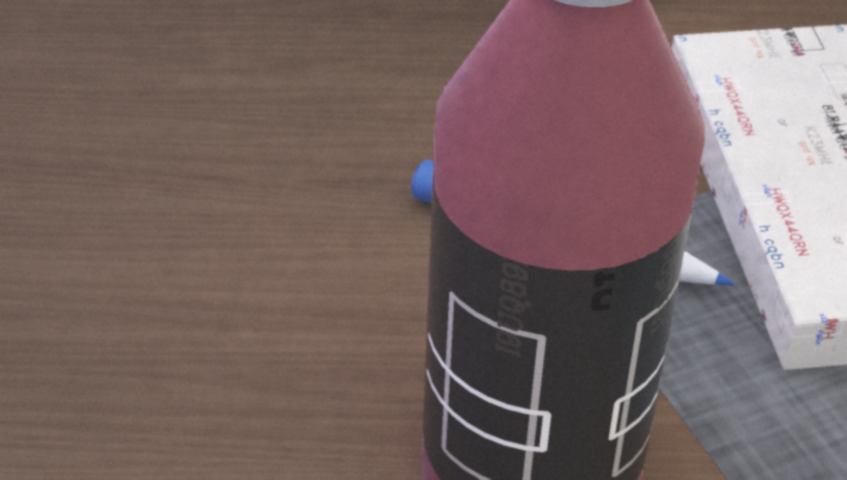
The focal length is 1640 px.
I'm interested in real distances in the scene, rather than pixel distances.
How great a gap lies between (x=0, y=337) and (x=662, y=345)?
208mm

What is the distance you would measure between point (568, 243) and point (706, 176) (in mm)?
206

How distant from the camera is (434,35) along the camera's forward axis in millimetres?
616

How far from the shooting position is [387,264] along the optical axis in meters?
0.525

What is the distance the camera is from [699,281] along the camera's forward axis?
1.685 feet

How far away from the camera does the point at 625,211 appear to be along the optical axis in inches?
14.12

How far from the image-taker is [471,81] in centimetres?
36.5

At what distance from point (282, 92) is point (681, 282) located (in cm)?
16.3

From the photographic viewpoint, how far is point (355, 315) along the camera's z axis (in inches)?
19.98

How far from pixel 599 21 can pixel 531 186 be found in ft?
0.127

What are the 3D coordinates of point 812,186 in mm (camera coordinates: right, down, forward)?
(125, -17, 525)

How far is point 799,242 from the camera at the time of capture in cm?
50.5

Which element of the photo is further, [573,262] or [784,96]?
[784,96]

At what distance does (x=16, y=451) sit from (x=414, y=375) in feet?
0.384

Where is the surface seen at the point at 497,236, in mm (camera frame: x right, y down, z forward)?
(17, -1, 368)

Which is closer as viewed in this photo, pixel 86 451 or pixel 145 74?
pixel 86 451

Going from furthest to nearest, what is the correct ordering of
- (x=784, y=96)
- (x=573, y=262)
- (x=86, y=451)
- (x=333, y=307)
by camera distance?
1. (x=784, y=96)
2. (x=333, y=307)
3. (x=86, y=451)
4. (x=573, y=262)

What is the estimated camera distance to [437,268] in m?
0.397

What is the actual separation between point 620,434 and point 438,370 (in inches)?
1.93

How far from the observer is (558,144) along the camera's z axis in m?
0.352

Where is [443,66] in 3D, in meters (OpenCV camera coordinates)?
(0.008, -0.064, 0.602)

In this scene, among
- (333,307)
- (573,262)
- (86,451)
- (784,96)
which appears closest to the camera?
(573,262)
